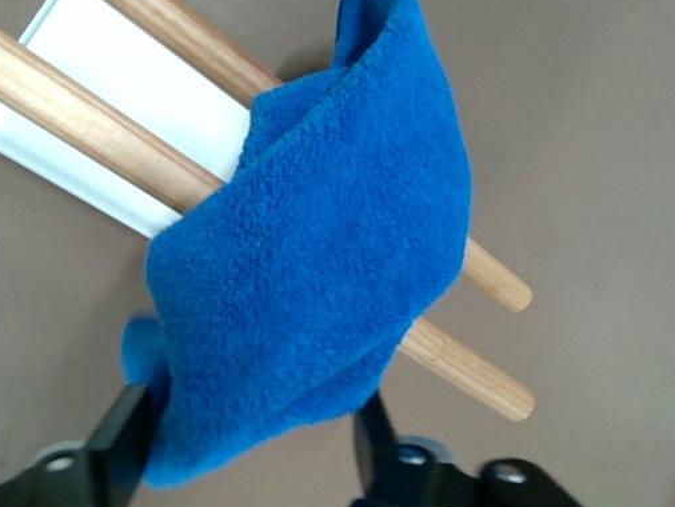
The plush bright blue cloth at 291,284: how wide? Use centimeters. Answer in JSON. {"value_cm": 6.1}
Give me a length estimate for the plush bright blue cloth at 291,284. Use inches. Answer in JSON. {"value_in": 5.6}
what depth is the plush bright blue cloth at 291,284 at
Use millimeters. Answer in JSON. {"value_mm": 126}
